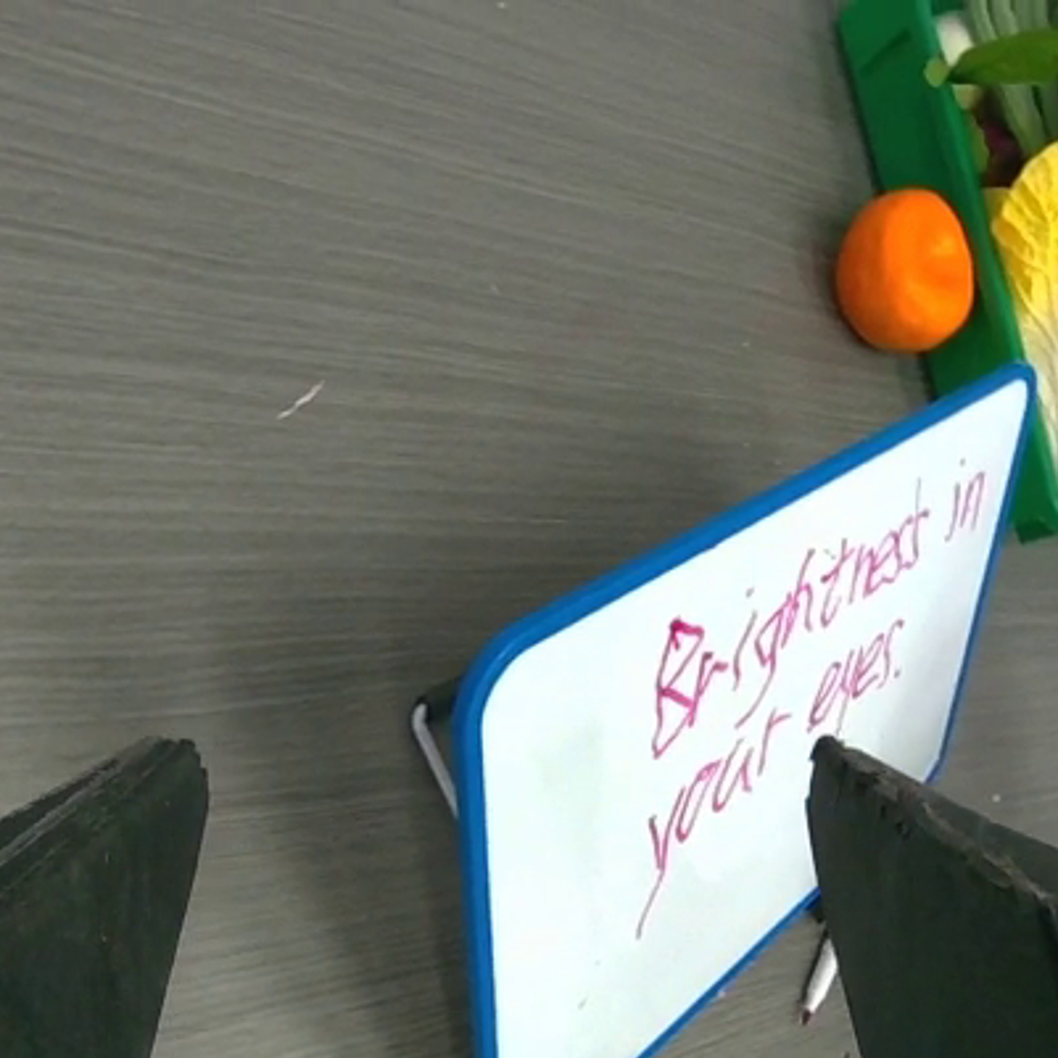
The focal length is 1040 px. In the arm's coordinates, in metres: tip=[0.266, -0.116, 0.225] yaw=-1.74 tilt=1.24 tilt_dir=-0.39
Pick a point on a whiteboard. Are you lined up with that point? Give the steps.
Whiteboard: at (639, 724)
Going straight down, the gripper lands at: (141, 869)
Offset right in the picture ≈ 0.098 m
Offset up in the picture ≈ 0.035 m
Picture right, in the arm's axes = (cos(yaw), sin(yaw)) = (cos(-1.74), sin(-1.74)) = (-0.168, -0.986)
Picture up, in the arm's axes = (-sin(yaw), cos(yaw)) = (0.986, -0.168)
Move = offset right × picture right + offset up × picture up = 0.098 × (-0.168, -0.986) + 0.035 × (0.986, -0.168) = (0.018, -0.103) m
Goal = tip + move = (0.266, -0.116) + (0.018, -0.103) = (0.284, -0.219) m
Distance to move = √(0.018² + (-0.103)²) = 0.105 m
Lined up (within 0.02 m)? 0.105 ≥ 0.02, so no
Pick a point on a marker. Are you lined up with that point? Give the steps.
Marker: at (816, 1001)
Going straight down, the gripper lands at: (141, 869)
Offset right in the picture ≈ 0.295 m
Offset up in the picture ≈ -0.045 m
Picture right, in the arm's axes = (cos(yaw), sin(yaw)) = (cos(-1.74), sin(-1.74)) = (-0.168, -0.986)
Picture up, in the arm's axes = (-sin(yaw), cos(yaw)) = (0.986, -0.168)
Move = offset right × picture right + offset up × picture up = 0.295 × (-0.168, -0.986) + (-0.045) × (0.986, -0.168) = (-0.094, -0.283) m
Goal = tip + move = (0.266, -0.116) + (-0.094, -0.283) = (0.172, -0.399) m
Distance to move = √((-0.094)² + (-0.283)²) = 0.298 m
Lined up (within 0.02 m)? 0.298 ≥ 0.02, so no
